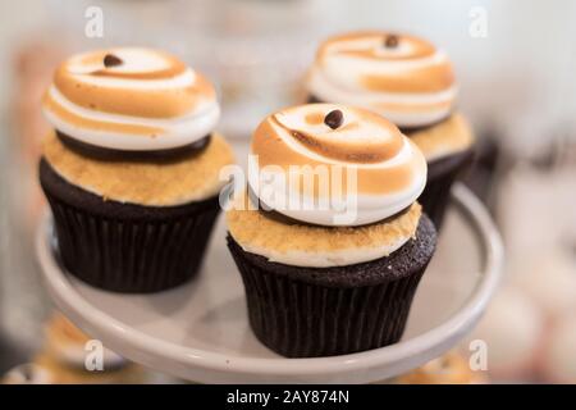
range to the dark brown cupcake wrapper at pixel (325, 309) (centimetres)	36.9
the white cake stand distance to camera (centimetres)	39.2
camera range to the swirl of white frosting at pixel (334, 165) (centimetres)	34.8
